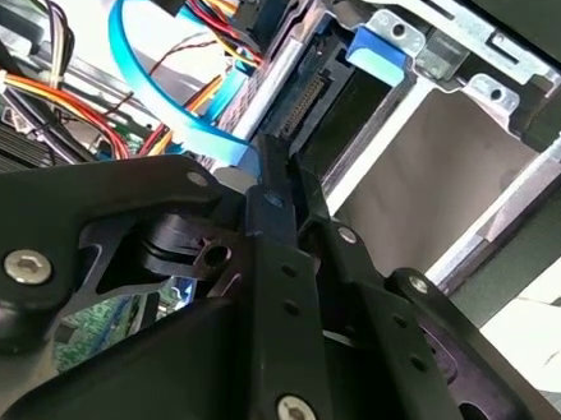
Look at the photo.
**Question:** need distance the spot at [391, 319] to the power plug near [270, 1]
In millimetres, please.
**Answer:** roughly 75 mm

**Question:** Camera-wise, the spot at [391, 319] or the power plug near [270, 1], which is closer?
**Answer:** the spot at [391, 319]

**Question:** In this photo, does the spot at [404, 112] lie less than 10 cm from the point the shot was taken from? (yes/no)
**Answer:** no

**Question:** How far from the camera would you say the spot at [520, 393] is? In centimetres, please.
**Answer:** roughly 10 cm

